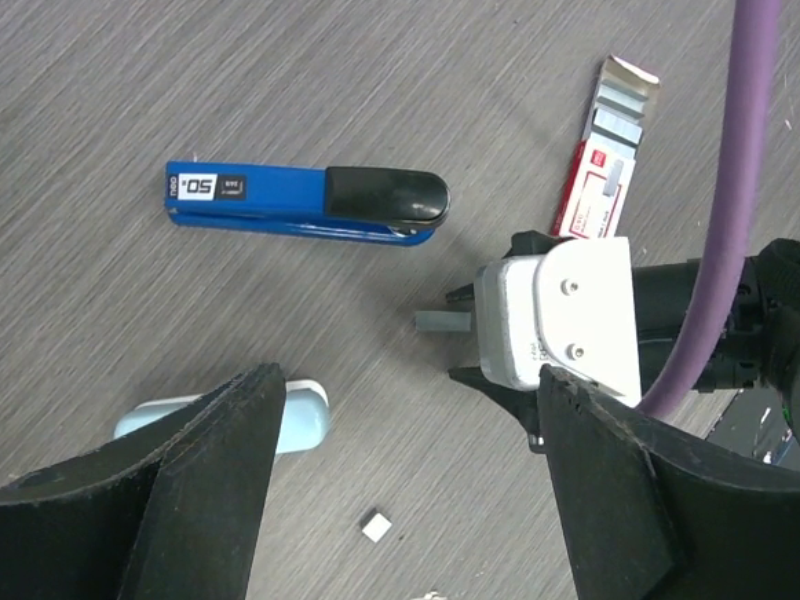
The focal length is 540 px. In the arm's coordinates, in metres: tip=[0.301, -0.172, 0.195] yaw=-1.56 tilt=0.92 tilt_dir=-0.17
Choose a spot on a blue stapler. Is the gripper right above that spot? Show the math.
Blue stapler: pixel (377, 205)
Where the gripper would land: (343, 344)
Offset right in the image ≈ 0.011 m
Offset up in the image ≈ 0.071 m
Image right, in the arm's axes = (cos(yaw), sin(yaw)) = (cos(-1.56), sin(-1.56)) = (0.011, -1.000)
Image up, in the arm's axes = (-sin(yaw), cos(yaw)) = (1.000, 0.011)
Move = offset right · image right + offset up · image up = 0.011 · (0.011, -1.000) + 0.071 · (1.000, 0.011) = (0.071, -0.010) m
Target = tip + move = (0.301, -0.172) + (0.071, -0.010) = (0.372, -0.182) m
Length of the move = √(0.071² + (-0.010)²) = 0.072 m
Lined up (within 0.02 m)? 0.072 ≥ 0.02, so no
